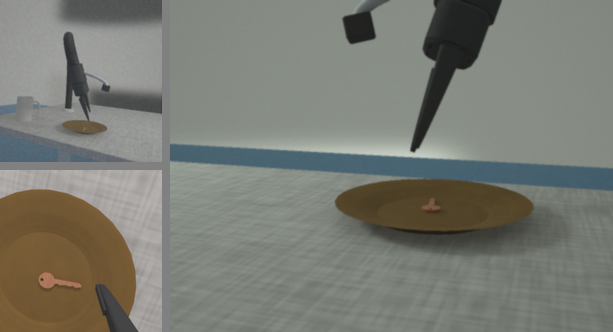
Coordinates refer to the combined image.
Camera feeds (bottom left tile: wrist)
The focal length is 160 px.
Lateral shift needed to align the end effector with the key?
right 0.4 cm
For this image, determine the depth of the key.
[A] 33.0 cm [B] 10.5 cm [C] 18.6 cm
C
